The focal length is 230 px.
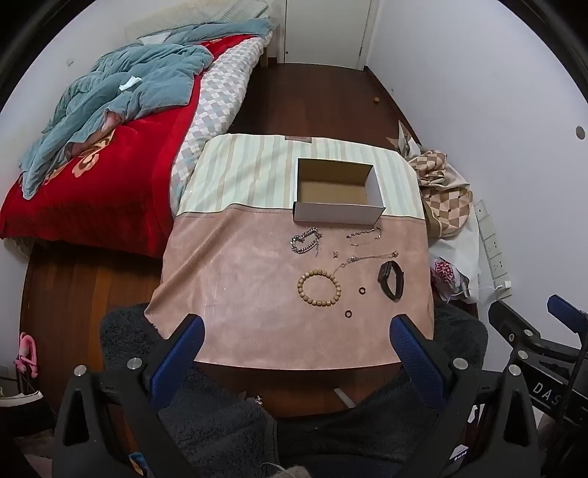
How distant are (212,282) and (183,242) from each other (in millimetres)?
114

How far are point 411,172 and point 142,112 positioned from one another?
35.96 inches

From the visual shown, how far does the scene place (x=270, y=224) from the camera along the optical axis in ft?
1.525

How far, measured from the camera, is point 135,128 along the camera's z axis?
0.525 metres

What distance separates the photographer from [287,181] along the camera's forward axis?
509 millimetres

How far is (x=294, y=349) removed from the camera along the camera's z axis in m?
0.369

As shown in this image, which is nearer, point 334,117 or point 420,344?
point 420,344

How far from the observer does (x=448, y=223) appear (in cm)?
76.1

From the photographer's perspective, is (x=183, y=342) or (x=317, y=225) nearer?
(x=183, y=342)

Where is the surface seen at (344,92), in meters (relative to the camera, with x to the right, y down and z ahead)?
(0.411, -1.323, 1.536)

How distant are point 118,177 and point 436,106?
154.1 centimetres

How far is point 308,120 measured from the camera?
1321 mm

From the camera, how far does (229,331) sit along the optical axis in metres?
0.375

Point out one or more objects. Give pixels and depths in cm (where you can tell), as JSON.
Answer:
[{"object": "black wristband", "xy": [390, 281], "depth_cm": 42.9}, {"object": "thin necklace", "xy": [368, 257]}, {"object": "small cloth-covered table", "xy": [235, 287], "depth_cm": 40.7}, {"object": "empty white cardboard box", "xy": [338, 213], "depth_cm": 44.2}, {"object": "thin chain bracelet", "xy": [364, 235]}, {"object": "silver chain bracelet", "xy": [306, 241]}]

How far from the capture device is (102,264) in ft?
2.707

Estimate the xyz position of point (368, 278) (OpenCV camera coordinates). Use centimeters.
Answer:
(14.4, 5.8, 42.9)

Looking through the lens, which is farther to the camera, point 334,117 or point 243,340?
point 334,117

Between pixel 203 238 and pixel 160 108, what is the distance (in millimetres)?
549
